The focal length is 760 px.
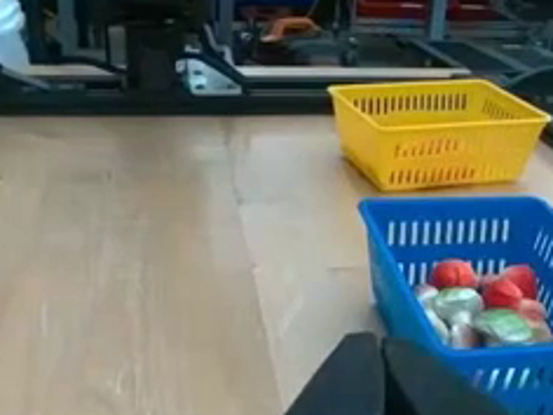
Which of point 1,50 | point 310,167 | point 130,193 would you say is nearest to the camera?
point 130,193

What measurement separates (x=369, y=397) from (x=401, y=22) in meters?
4.568

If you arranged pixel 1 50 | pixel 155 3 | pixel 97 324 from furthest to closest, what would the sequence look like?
1. pixel 1 50
2. pixel 155 3
3. pixel 97 324

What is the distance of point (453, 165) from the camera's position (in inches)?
23.13

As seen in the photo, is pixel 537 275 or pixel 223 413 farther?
pixel 537 275

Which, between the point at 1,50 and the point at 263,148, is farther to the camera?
the point at 1,50

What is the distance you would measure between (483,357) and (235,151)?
0.398 metres

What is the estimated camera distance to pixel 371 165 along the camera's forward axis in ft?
1.929

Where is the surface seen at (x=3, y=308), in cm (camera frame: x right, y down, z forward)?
(-15.0, 5.6, 42.3)

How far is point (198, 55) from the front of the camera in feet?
2.554

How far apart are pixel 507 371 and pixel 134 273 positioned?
24.0cm

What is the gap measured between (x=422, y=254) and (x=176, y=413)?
17.4cm

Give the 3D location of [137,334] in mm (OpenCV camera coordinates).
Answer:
(-73, 67, 403)

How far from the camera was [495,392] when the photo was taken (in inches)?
12.41

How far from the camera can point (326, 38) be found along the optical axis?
2.412 meters

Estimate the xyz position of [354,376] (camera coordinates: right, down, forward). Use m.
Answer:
(0.009, 0.020, 0.090)

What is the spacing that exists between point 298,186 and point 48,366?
0.897 feet

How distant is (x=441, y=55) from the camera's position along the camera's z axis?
2.446m

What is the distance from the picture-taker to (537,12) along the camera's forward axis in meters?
3.632

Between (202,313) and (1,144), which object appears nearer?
(202,313)

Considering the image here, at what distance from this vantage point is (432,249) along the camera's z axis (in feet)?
1.444

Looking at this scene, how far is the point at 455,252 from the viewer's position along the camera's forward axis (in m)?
0.442

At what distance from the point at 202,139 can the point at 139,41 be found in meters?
0.116
